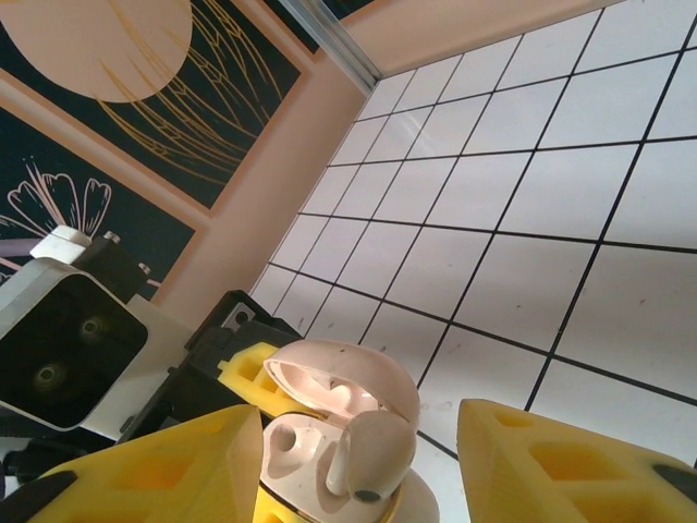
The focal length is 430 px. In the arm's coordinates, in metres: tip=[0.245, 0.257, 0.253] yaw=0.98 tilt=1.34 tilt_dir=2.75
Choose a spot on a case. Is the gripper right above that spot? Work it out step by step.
Case: pixel (289, 452)
Spot straight below the gripper: (366, 429)
Error right in the picture ≈ -0.034 m
Error up in the picture ≈ 0.006 m (measured parallel to the ground, though from here the point appears below the landing spot)
Picture right, in the arm's axes = (cos(yaw), sin(yaw)) = (cos(0.98), sin(0.98)) = (0.557, 0.830)
Picture up, in the arm's axes = (-sin(yaw), cos(yaw)) = (-0.830, 0.557)
Move = error right × picture right + error up × picture up = -0.034 × (0.557, 0.830) + 0.006 × (-0.830, 0.557) = (-0.024, -0.025) m
Goal = tip + move = (0.245, 0.257) + (-0.024, -0.025) = (0.221, 0.232) m
Distance to move = √((-0.024)² + (-0.025)²) = 0.035 m
Lined up (within 0.02 m)? 0.035 ≥ 0.02, so no
